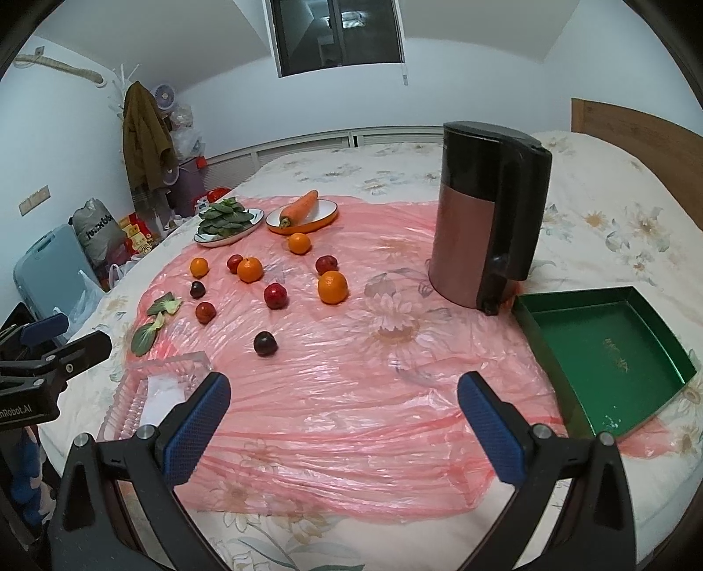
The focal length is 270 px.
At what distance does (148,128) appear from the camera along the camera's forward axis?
118.4 cm

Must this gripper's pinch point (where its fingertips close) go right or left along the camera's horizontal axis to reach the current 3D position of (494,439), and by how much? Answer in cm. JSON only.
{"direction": "right", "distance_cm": 4.9}

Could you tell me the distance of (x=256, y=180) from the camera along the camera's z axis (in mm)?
1080

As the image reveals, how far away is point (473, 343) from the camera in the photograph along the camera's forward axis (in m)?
0.279

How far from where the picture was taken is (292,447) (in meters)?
0.200

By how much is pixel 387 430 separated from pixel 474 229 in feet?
0.792

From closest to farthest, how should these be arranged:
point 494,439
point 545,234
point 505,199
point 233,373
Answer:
point 494,439 < point 505,199 < point 233,373 < point 545,234

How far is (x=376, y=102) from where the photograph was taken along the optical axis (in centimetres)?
158.4

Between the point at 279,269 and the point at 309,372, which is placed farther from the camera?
the point at 279,269

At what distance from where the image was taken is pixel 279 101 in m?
1.626

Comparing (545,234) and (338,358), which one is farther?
(545,234)

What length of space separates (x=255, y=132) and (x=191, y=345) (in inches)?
81.29

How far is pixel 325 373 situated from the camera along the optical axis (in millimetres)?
268

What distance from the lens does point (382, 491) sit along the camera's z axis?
0.535 feet

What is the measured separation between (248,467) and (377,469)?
4.27 inches

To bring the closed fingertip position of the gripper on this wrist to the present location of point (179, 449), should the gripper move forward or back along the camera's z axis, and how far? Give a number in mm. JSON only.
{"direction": "back", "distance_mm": 69}

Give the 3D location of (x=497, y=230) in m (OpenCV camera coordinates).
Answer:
(0.177, -0.074, 0.270)

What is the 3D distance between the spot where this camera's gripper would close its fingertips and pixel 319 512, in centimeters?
13.0

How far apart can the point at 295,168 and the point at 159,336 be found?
0.976 meters

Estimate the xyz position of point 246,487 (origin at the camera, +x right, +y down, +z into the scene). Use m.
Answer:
(-0.081, 0.159, 0.170)

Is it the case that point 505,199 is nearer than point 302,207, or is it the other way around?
point 505,199

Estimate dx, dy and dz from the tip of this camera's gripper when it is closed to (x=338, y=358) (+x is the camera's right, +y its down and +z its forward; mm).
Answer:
(-7, 32, 154)

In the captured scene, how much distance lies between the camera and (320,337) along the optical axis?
31.3 centimetres

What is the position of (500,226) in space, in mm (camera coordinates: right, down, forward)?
(178, -77, 265)

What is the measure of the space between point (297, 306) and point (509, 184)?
11.97 inches

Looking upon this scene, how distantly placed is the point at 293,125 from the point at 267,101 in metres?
0.303

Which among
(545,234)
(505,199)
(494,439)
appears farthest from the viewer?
(545,234)
